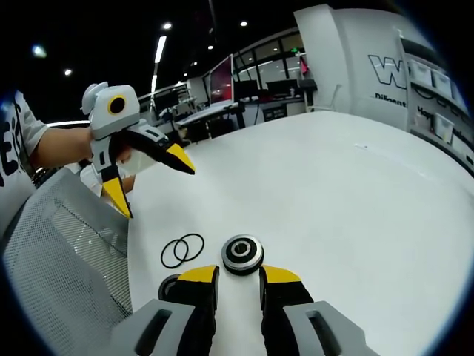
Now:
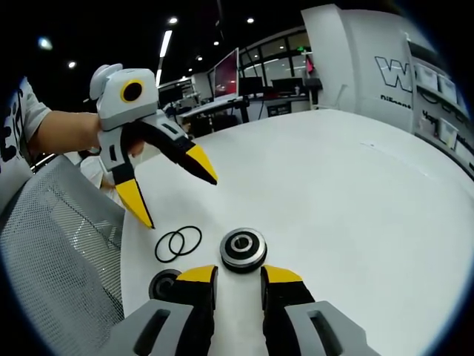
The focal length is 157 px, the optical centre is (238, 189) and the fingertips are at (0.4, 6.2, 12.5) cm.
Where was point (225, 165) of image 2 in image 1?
[222, 173]
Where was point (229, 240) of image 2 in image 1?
[229, 246]
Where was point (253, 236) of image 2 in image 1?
[251, 241]
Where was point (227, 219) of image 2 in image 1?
[227, 226]
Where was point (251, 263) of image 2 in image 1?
[250, 266]
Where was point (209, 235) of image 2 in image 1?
[211, 242]
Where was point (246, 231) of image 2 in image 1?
[245, 238]
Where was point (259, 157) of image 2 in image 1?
[255, 164]
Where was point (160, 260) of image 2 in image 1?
[166, 266]
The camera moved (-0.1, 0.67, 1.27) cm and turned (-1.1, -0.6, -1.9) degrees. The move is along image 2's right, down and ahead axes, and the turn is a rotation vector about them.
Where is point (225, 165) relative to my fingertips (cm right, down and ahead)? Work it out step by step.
Same point in image 1: (222, 173)
Lens distortion: small
Without the rotation = (222, 173) rotated by (1.1, 0.6, 1.9) degrees = (224, 169)
Disparity in y = 169 - 165 = 4 px, too small to triangulate
Estimated depth: about 31.0 cm
Right of the camera = (x - centre x) * depth / focal length = (225 - 238) * 31.0 / 157 = -2.6 cm
Down from the camera = (y - centre y) * depth / focal length = (165 - 189) * 31.0 / 157 = -4.7 cm
From the fingertips = (right, down, depth) - fingertips = (-2.6, -4.7, 31.0) - (0.4, 6.2, 12.5) = (-3.0, -10.9, 18.5) cm
Between the fingers? no
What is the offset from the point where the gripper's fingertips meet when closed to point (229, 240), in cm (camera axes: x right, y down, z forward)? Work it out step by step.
Same point in image 1: (229, 246)
Lens distortion: small
Without the rotation = (229, 246) rotated by (1.1, 0.6, 1.9) degrees = (229, 242)
Disparity in y = 242 - 240 = 2 px, too small to triangulate
Estimated depth: about 13.8 cm
Right of the camera: about -0.9 cm
Down from the camera: about 4.7 cm
From the fingertips = (right, down, depth) - fingertips = (-0.9, 4.7, 13.8) - (0.4, 6.2, 12.5) = (-1.3, -1.5, 1.3) cm
Between the fingers? maybe
